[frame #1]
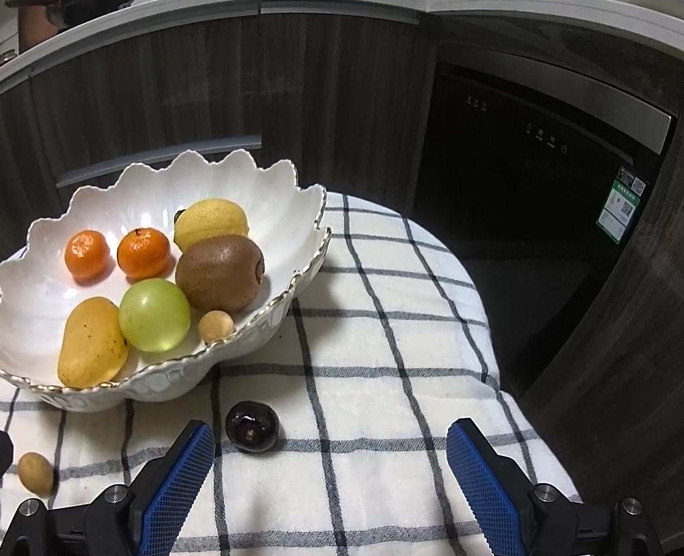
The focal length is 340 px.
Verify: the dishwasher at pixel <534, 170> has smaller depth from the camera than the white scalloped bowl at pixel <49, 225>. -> No.
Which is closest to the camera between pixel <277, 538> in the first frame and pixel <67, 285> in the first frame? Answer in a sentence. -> Pixel <277, 538> in the first frame is closer to the camera.
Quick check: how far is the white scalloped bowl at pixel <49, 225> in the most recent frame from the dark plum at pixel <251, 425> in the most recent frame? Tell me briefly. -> Looks like 28.5 centimeters.
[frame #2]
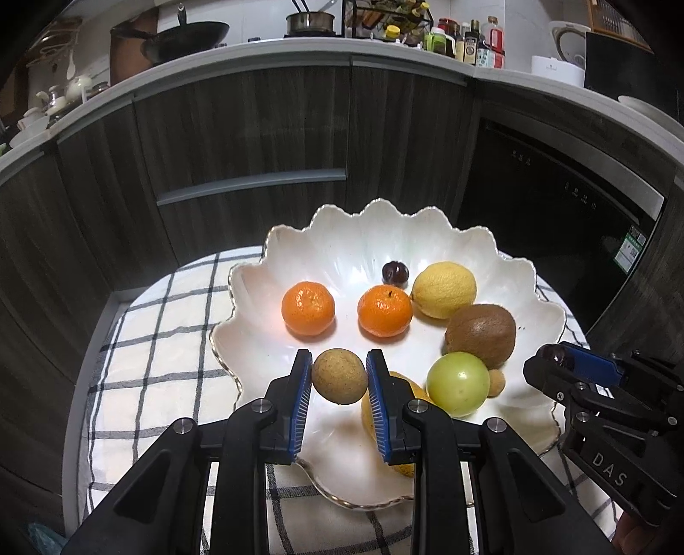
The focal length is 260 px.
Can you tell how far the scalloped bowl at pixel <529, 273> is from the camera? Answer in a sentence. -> The scalloped bowl at pixel <529, 273> sits about 21.2 centimeters away.
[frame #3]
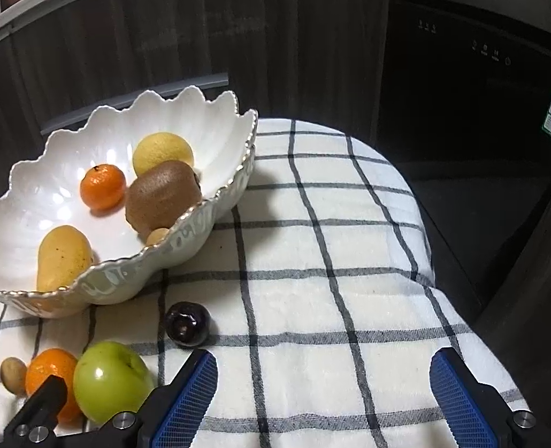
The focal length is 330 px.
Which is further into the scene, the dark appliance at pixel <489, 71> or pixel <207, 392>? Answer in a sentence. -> The more distant is the dark appliance at pixel <489, 71>.
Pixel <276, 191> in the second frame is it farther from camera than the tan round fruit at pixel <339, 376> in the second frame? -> Yes.
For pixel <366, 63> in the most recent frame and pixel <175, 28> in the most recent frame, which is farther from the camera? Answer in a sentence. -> Pixel <366, 63> in the most recent frame is further away.
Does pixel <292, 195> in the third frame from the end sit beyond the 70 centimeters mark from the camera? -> No.
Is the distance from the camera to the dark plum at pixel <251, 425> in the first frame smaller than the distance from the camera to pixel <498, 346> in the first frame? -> Yes.
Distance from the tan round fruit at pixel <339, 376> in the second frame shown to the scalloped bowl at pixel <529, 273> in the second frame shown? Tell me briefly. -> 22.2 centimeters
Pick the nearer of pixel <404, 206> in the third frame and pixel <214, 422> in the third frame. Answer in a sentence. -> I'd say pixel <214, 422> in the third frame.
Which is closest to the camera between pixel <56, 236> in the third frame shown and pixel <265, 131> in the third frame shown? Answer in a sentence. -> Pixel <56, 236> in the third frame shown is the nearer one.
